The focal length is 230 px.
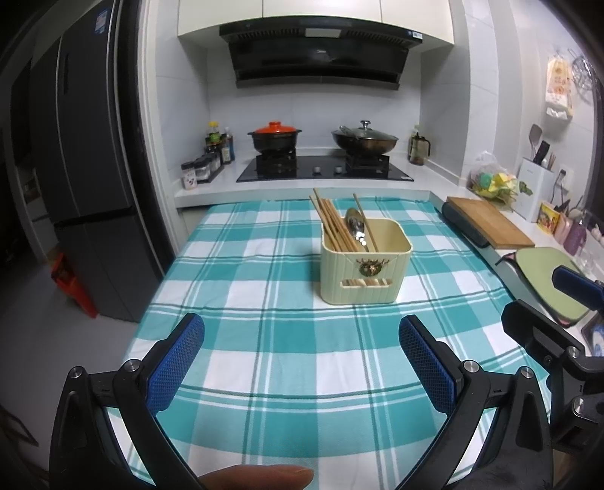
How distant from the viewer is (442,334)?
14.01 inches

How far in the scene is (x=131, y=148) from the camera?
614mm

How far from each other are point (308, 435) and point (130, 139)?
0.952 m

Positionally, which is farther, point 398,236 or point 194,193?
point 194,193

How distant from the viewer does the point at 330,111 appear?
1.143 meters

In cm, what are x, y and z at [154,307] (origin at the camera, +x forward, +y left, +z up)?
(42.4, 31.4, -12.5)

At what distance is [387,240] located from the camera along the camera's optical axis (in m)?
0.482

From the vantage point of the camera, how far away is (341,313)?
41.9cm

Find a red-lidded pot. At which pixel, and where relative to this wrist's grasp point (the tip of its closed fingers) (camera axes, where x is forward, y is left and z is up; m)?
[273, 137], offset (0.790, 0.114, 0.518)

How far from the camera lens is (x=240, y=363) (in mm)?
335

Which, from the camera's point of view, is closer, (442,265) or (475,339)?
(475,339)

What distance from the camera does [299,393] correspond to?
11.54 inches

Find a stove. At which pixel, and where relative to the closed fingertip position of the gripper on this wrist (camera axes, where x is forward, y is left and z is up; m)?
(324, 169), offset (0.861, -0.107, 0.392)

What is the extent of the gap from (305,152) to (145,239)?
3.181 feet

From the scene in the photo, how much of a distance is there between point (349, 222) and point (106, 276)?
4.362 feet

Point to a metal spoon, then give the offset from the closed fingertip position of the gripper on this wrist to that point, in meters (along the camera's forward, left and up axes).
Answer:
(354, 224), offset (0.325, -0.108, 0.084)

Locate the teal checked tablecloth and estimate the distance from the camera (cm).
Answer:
(264,302), 44.7 cm

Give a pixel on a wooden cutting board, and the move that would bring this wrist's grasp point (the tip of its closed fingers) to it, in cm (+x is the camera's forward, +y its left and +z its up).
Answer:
(490, 223), offset (41.0, -59.0, 11.6)

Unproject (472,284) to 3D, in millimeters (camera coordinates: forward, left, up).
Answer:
(449, -417, -84)

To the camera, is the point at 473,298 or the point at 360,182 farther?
the point at 360,182

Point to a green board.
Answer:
(547, 278)

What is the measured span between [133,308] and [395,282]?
1415mm

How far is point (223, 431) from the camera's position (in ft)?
0.776
